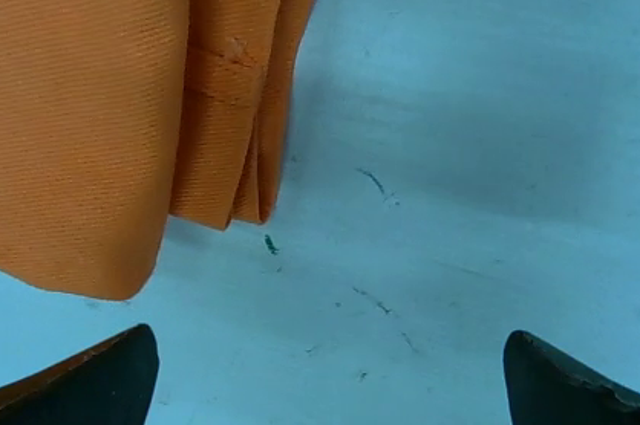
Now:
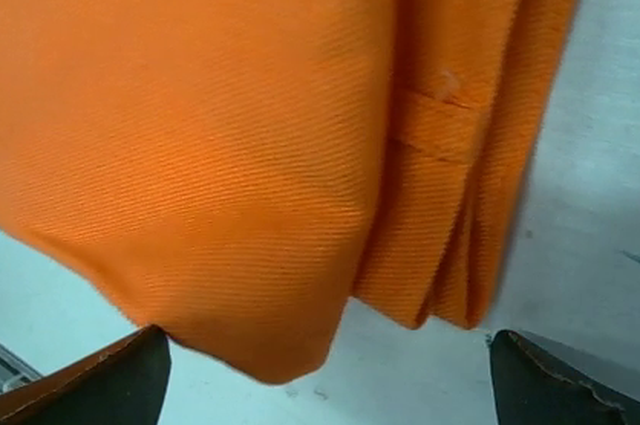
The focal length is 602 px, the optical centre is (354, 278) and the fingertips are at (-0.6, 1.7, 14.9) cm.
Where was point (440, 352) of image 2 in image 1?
[238, 246]
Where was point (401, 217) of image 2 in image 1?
[203, 150]
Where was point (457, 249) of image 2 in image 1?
[249, 170]
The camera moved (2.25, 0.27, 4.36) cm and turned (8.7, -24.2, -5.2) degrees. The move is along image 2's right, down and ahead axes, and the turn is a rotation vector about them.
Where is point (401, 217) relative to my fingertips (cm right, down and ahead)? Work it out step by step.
Match in image 1: (203, 150)
Lens distortion: small
With the camera's turn undone = (203, 150) rotated by (-8.7, 24.2, 5.2) degrees = (470, 244)
Shift in x = 470 - 401 = 69 px
Pixels from centre = 470 - 354 = 116 px
Depth = (focal length * move right - pixels from centre * move ahead) / shift = (602 * 2.25 - 116 * 4.36) / 69 = (1354.5 - 505.76) / 69 = 848.74 / 69 = 12.3 cm
Right of the camera = (x - centre x) * depth / focal length = (401 - 354) * 12.3 / 602 = 1.0 cm
Down from the camera = (y - centre y) * depth / focal length = (217 - 278) * 12.3 / 602 = -1.2 cm
Offset = (right, down, depth) - fingertips = (1.0, -1.2, 12.3) - (-0.6, 1.7, 14.9) = (1.6, -2.9, -2.6) cm
Would closing now pinch that exact spot? no
